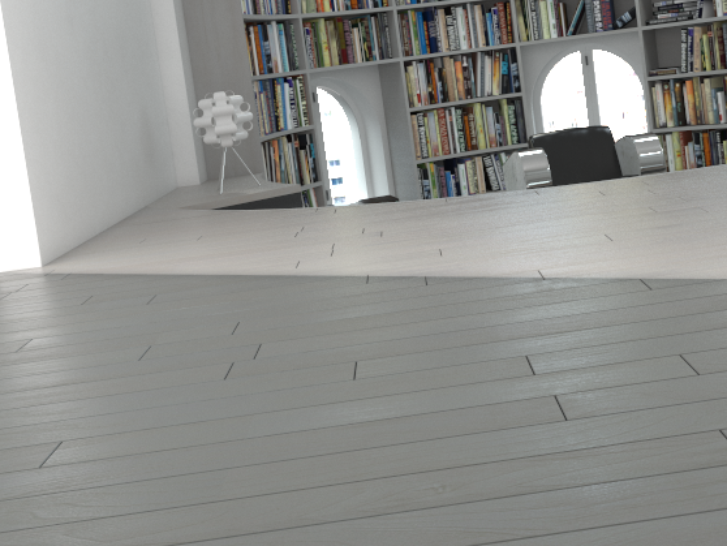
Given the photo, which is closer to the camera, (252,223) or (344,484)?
(344,484)

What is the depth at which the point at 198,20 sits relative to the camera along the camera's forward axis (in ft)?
22.7

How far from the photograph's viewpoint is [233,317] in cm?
288

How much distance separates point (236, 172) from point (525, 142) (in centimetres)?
266

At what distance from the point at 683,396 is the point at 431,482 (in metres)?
0.45

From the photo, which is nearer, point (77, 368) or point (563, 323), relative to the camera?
point (563, 323)

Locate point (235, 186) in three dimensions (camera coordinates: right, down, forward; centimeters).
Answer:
(-70, -47, 635)

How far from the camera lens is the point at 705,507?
1.38 meters

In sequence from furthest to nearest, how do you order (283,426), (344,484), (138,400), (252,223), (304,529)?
(252,223) > (138,400) > (283,426) > (344,484) > (304,529)

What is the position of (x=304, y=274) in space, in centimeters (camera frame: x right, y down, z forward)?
(-17, 0, 333)

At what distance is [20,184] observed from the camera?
13.8ft

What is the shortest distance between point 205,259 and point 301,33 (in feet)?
13.8

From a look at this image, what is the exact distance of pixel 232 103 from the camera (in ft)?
19.7

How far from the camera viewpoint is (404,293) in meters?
2.86

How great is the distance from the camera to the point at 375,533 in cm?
146

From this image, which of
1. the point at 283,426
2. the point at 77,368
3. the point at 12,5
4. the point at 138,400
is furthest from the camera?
the point at 12,5

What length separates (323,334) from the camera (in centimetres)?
256

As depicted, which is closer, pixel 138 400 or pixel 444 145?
pixel 138 400

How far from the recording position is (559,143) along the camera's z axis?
693 cm

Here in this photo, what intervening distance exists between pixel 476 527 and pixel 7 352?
5.69ft

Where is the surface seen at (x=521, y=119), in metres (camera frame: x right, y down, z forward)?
(1.21, -1.17, 8.73)

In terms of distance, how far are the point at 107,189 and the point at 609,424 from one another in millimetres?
3900

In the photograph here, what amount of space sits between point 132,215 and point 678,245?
10.7ft
